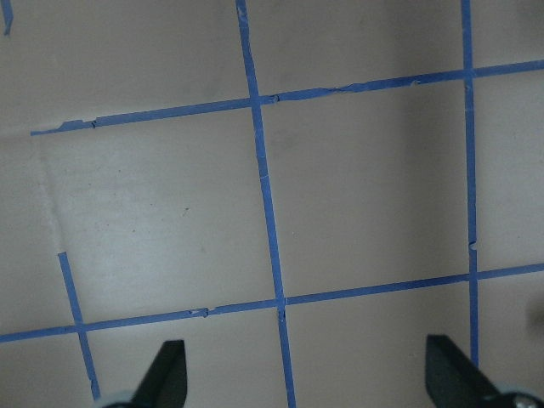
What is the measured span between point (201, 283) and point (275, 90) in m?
0.242

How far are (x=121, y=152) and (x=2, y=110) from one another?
135mm

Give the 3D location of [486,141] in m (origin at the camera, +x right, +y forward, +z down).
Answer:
(0.244, 0.453, -0.072)

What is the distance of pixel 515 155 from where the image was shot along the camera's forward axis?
45.7 centimetres

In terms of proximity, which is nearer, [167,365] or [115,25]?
[167,365]

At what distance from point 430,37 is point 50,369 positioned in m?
0.599

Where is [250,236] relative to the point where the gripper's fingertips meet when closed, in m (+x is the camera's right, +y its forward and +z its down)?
(-0.039, 0.307, -0.019)

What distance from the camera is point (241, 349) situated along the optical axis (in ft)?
1.632

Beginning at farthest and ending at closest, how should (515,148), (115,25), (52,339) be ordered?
(52,339), (515,148), (115,25)

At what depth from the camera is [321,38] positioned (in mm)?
424

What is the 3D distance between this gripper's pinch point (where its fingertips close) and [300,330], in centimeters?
35.0

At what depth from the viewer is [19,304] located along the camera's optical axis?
47.7 centimetres

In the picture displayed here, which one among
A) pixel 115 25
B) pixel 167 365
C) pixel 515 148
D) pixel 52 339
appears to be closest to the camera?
pixel 167 365

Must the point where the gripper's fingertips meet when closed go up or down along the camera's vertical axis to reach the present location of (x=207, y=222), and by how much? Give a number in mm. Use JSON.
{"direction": "up", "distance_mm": 36}

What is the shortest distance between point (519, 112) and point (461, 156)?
80 mm

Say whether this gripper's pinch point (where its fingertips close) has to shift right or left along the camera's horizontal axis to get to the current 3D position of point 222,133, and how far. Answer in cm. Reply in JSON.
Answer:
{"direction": "left", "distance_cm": 6.9}

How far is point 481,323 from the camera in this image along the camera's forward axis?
500 mm

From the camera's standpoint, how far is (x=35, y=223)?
457 mm

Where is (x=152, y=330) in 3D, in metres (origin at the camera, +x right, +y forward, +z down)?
(-0.150, 0.488, 0.156)

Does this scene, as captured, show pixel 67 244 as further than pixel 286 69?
Yes

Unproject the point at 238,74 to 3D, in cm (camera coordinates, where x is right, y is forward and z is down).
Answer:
(-3.8, 42.9, -14.1)

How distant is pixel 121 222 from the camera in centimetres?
45.9

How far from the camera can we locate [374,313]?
19.40 inches

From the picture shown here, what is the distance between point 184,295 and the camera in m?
0.480

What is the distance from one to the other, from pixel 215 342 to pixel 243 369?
0.052m

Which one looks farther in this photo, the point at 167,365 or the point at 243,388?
the point at 243,388

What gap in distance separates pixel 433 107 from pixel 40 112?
0.434 m
